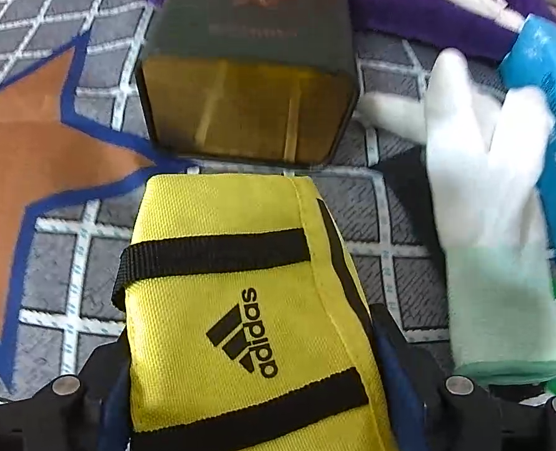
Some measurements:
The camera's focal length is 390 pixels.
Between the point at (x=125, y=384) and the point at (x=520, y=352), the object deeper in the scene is the point at (x=520, y=352).
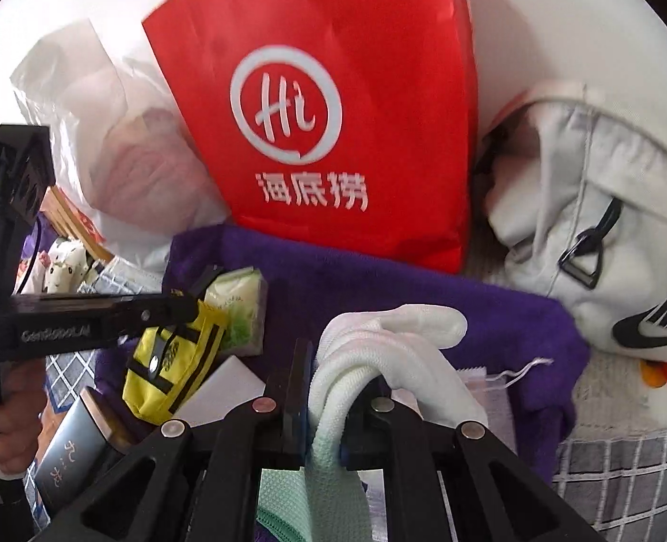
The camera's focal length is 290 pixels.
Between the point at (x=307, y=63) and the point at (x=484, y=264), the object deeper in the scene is the point at (x=484, y=264).
